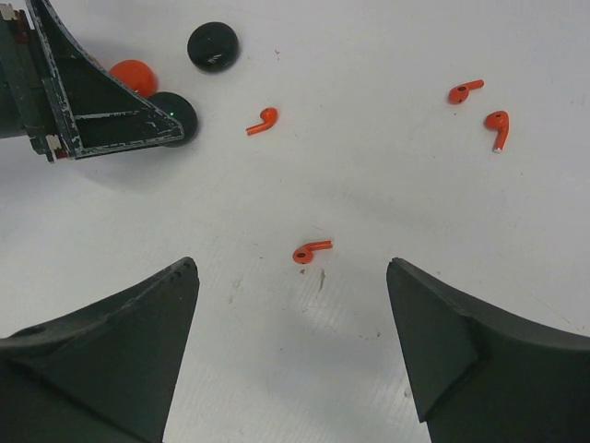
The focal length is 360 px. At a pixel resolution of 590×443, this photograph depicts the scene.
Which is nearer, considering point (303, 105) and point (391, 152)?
point (391, 152)

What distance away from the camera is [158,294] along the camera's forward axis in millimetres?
107

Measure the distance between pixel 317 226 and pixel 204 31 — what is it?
214mm

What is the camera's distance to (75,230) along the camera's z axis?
0.322 meters

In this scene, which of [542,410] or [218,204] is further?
[218,204]

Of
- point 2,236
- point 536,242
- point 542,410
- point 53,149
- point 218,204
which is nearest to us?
point 542,410

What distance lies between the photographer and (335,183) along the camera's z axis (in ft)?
0.963

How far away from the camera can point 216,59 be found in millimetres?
327

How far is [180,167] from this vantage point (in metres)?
0.321

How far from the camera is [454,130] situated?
289mm

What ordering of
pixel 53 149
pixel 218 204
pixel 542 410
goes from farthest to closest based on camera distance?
1. pixel 218 204
2. pixel 53 149
3. pixel 542 410

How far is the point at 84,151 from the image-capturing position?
9.31 inches

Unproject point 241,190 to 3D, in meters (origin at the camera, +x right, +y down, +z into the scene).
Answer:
(-0.046, -0.028, 0.305)

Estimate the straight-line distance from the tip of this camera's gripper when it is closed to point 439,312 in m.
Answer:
0.066

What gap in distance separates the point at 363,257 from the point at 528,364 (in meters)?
0.213

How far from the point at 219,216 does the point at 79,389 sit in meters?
0.238

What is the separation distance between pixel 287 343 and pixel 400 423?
0.307 feet

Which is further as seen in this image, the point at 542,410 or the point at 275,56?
the point at 275,56

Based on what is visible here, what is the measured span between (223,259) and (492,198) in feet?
0.703

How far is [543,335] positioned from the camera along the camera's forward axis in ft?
0.237

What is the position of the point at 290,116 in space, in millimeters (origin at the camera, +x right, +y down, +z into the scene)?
(-5, -95, 316)

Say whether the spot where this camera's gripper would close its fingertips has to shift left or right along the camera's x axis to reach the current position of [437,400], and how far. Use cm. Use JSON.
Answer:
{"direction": "right", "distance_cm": 4.1}

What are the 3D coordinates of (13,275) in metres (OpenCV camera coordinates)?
(-0.255, 0.046, 0.320)

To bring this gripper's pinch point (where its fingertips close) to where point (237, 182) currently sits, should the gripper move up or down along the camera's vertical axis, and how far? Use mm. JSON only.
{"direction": "up", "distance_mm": 53}

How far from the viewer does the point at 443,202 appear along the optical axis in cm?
27.5

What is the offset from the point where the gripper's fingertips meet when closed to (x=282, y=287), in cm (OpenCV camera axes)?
(-0.9, 3.1, 12.8)

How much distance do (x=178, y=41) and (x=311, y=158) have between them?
7.62 inches
